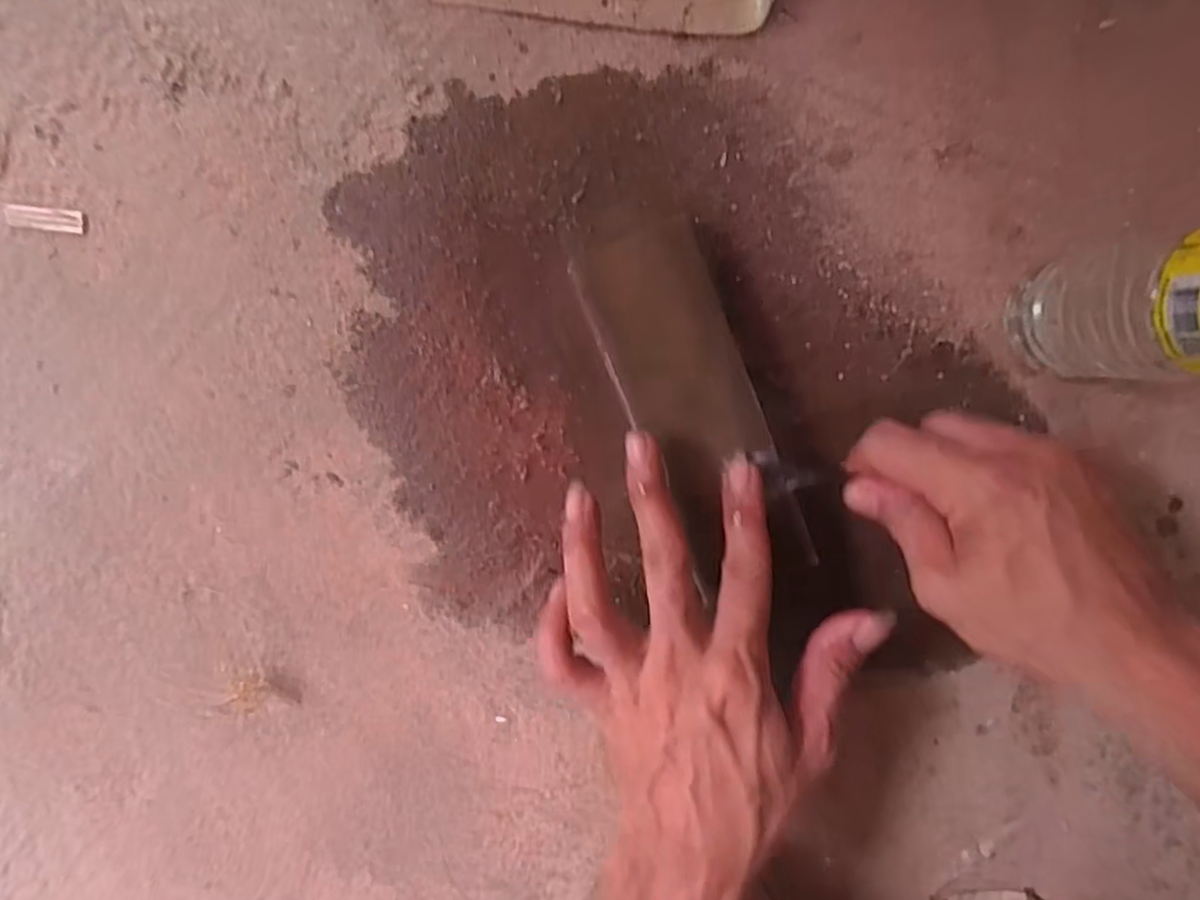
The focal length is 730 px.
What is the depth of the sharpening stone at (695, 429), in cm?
35.7
